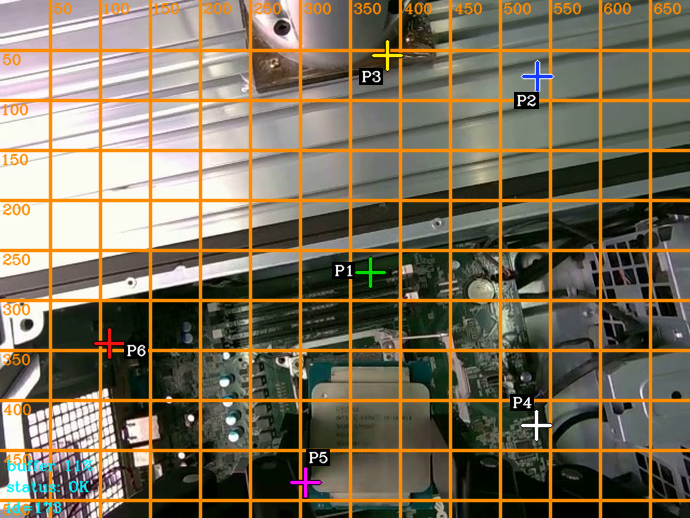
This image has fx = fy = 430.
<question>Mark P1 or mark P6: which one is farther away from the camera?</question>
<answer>I think mark P1.</answer>
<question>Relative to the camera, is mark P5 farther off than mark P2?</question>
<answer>No</answer>
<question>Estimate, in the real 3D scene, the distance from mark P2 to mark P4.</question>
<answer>roughly 11.2 in</answer>
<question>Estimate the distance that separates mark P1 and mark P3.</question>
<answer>7.3 in or so.</answer>
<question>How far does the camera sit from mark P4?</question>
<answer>About 12.6 in.</answer>
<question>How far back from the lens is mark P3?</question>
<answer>Approximately 14.1 in.</answer>
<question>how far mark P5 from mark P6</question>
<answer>Around 7.5 in.</answer>
